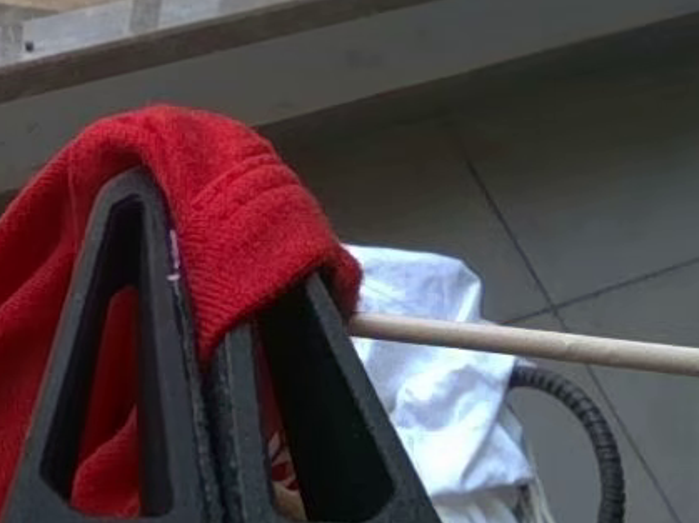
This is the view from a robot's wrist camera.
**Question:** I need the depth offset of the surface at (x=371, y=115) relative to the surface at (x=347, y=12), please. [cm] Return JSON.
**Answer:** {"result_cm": 24.2}

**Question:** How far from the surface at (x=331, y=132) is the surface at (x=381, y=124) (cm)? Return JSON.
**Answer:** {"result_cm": 6.2}

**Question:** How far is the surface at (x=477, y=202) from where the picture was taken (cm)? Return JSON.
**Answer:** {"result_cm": 121.1}

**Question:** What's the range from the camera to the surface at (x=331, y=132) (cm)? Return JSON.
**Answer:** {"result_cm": 116.6}

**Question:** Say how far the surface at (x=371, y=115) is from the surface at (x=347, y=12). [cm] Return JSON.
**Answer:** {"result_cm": 25.0}

